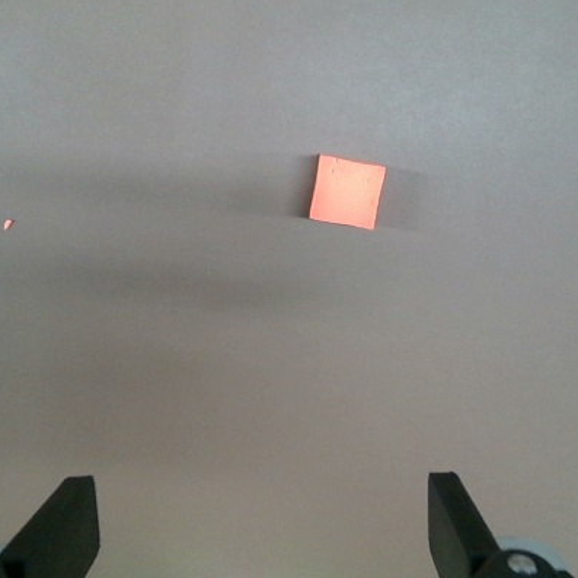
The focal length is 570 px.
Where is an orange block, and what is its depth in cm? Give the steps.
Pixel: (347, 194)
Edge pixels: (315, 186), (378, 197)
Size in pixels = sqrt((378 - 315)^2 + (197 - 186)^2) = 64 px
Actual size ≈ 6.0 cm
Depth = focal length * actual size / size in pixels = 570 * 6.0 / 64 = 53.4 cm
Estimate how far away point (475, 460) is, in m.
0.654
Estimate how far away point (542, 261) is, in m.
0.592
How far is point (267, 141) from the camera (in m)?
0.575
